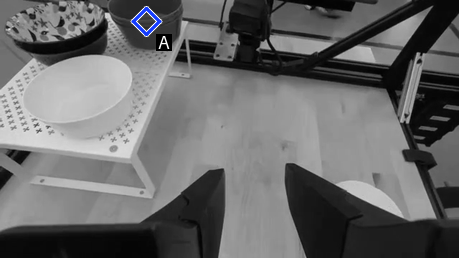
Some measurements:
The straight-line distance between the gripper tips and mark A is 331 mm.
